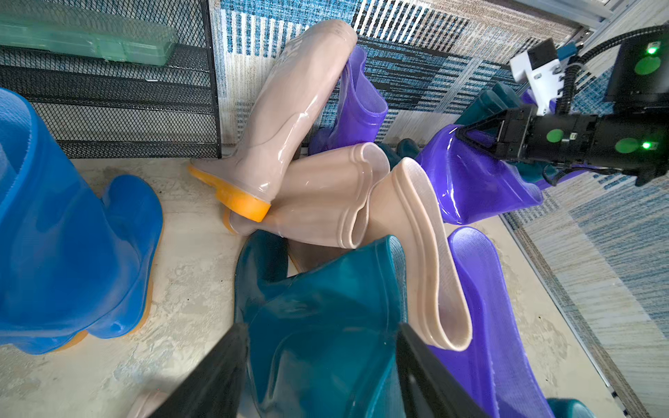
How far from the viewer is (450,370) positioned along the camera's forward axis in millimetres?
180

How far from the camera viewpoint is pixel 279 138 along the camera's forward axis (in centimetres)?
31.6

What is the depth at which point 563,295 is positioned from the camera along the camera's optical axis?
0.622m

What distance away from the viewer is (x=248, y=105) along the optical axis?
0.493 metres

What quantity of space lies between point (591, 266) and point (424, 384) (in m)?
0.810

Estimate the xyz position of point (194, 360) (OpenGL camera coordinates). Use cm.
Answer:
(-18.2, -20.9, -33.2)

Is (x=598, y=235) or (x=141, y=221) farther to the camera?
(x=598, y=235)

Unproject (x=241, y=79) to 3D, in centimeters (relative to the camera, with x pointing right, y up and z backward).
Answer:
(-15.4, 22.0, -44.5)

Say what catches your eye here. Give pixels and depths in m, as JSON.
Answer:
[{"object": "teal boot", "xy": [325, 300], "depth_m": 0.250}]

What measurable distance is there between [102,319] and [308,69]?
0.357 metres

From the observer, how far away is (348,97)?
0.298 meters

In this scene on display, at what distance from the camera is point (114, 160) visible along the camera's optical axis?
17.72 inches

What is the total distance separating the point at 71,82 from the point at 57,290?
1.162 feet

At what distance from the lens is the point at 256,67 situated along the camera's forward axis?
43.2cm

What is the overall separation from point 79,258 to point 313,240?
0.211 metres

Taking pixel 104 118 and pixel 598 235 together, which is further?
pixel 598 235

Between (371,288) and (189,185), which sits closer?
(371,288)

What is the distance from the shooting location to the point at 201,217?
1.435ft
